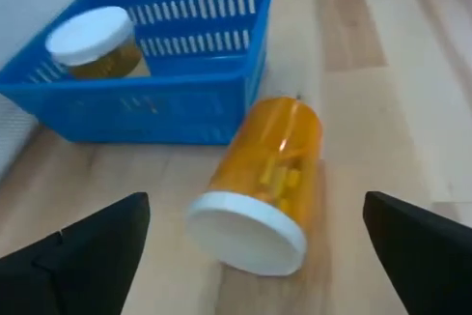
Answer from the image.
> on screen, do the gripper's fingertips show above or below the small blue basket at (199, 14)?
Below.
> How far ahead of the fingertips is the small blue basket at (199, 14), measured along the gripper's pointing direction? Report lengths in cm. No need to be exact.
15 cm forward.
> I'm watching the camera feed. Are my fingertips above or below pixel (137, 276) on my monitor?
Above.
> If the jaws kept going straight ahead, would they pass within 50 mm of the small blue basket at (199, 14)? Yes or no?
no
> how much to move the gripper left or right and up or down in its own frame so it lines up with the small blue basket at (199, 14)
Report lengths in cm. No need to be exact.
3 cm left; 7 cm up.
